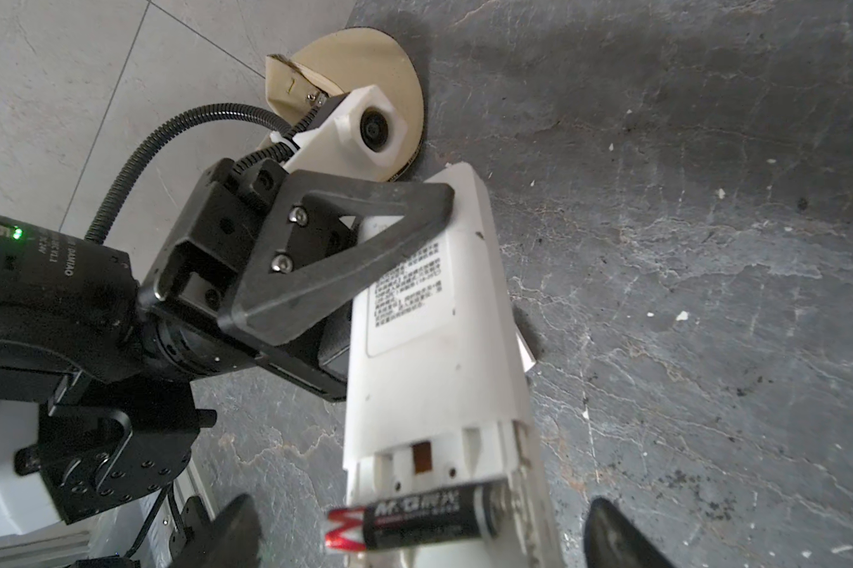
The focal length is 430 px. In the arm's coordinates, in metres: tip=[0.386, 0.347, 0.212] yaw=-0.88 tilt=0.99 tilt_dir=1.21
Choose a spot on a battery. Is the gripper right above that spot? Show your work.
Battery: pixel (459, 513)
Going straight down, the gripper lands at: (423, 514)
Error right in the image ≈ 0.008 m
Error up in the image ≈ 0.001 m
Image right, in the arm's axes = (cos(yaw), sin(yaw)) = (cos(-0.88), sin(-0.88)) = (0.637, -0.771)
Image up, in the arm's axes = (-sin(yaw), cos(yaw)) = (0.771, 0.637)
Move = error right × image right + error up × image up = 0.008 × (0.637, -0.771) + 0.001 × (0.771, 0.637) = (0.006, -0.006) m
New position = tip + move = (0.386, 0.347) + (0.006, -0.006) = (0.392, 0.341) m
Length of the move = √(0.006² + (-0.006)²) = 0.008 m
Lined up (within 0.02 m)? 0.008 < 0.02, so yes
